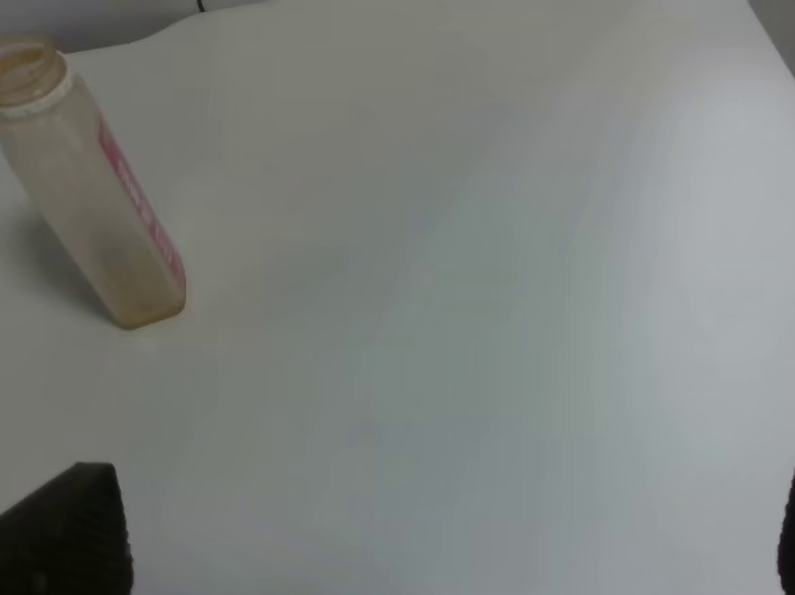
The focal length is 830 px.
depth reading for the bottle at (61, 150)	340 millimeters
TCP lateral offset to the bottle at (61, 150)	left: 148 millimeters
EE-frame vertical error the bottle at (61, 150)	up: 9 millimeters
